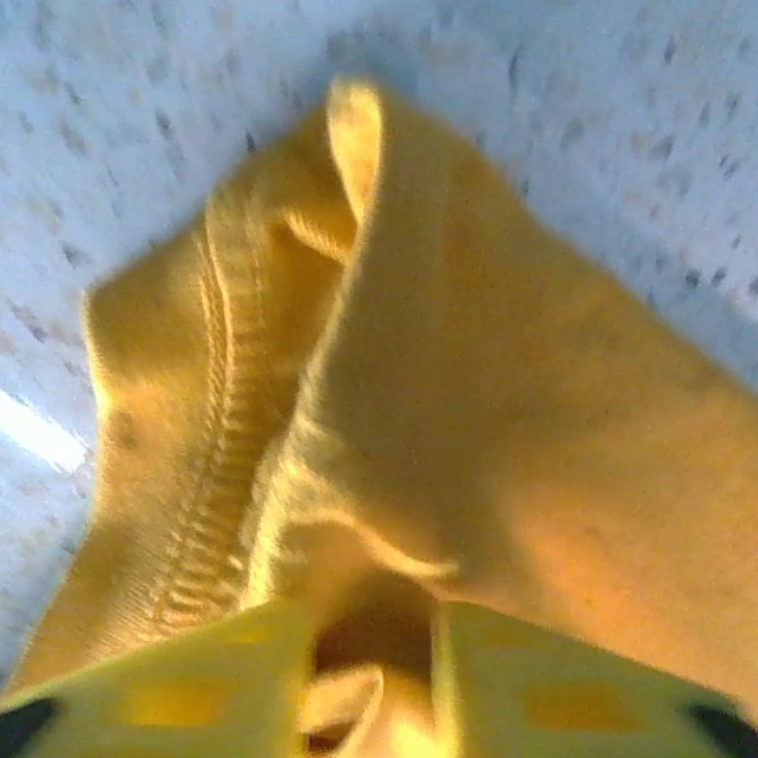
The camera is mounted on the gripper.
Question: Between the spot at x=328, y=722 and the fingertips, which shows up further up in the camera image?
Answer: The fingertips

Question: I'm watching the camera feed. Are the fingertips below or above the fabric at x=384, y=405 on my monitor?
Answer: Below

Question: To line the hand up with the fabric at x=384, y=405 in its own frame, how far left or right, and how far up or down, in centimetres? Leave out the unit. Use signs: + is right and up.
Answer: (0.1, 3.3)

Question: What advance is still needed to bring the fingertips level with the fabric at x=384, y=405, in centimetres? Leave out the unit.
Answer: 0.8

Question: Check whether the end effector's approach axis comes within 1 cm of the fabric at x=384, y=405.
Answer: No

